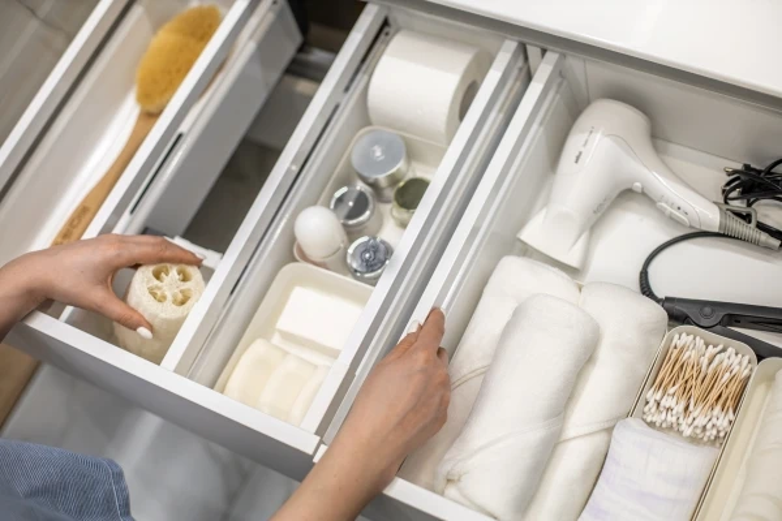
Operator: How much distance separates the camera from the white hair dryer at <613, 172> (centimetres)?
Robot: 112.4 centimetres
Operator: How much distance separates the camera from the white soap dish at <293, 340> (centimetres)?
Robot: 115.2 centimetres
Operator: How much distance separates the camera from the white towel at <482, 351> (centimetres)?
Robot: 107.1 centimetres
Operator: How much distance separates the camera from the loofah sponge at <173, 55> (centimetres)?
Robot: 129.3 centimetres
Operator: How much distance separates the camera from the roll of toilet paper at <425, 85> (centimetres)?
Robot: 117.0 centimetres
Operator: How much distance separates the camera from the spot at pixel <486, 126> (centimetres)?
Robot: 114.6 centimetres
